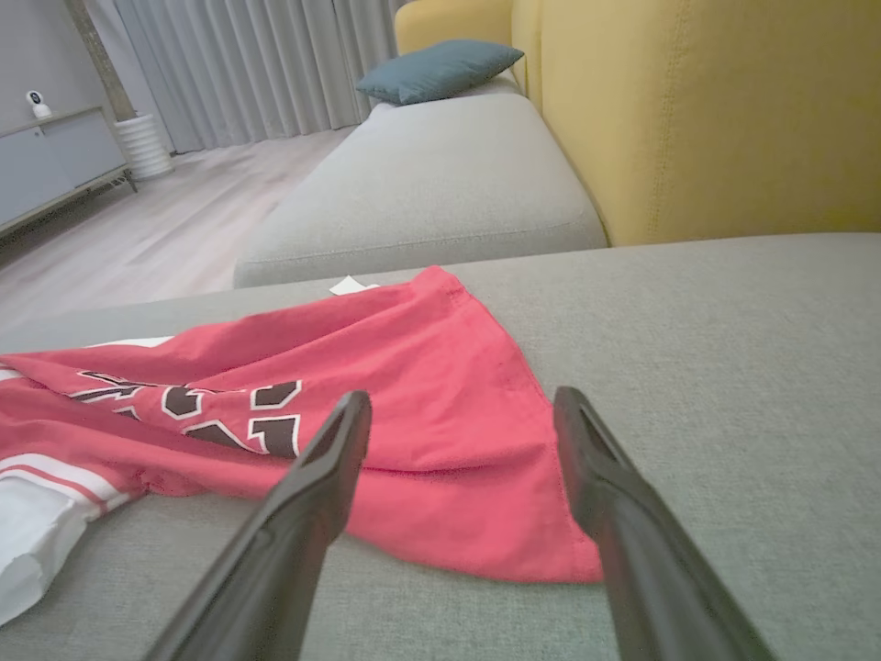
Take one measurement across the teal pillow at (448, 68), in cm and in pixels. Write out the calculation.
Physical size ≈ 51.9 cm
Opposite edges: (370, 95), (511, 47)
Size in pixels = √((511 - 370)² + (95 - 47)²) = 149 px
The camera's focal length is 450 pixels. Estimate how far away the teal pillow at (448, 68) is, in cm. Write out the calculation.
Depth = focal length · physical size / size in pixels = 450 · 51.9 / 149 = 156.7 cm
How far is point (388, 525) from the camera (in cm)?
21.3
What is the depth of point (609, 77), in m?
0.601
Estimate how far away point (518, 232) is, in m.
0.609
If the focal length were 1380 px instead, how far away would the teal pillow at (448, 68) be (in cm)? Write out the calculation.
Depth = focal length · physical size / size in pixels = 1380 · 51.9 / 149 = 480.7 cm
